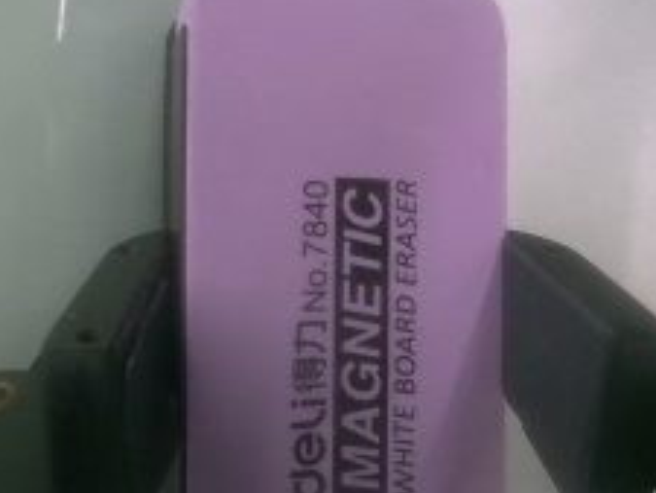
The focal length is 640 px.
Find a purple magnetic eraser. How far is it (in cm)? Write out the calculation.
Location: (339, 158)
Opposite edges: (185, 268), (497, 268)
Span in pixels = 497 - 185 = 312 px
Physical span ≈ 4.2 cm
Distance from the camera = focal length · physical span / span in pixels = 640 · 4.2 / 312 = 8.6 cm
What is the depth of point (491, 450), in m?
0.09
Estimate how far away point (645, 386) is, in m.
0.06
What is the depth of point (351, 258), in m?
0.08
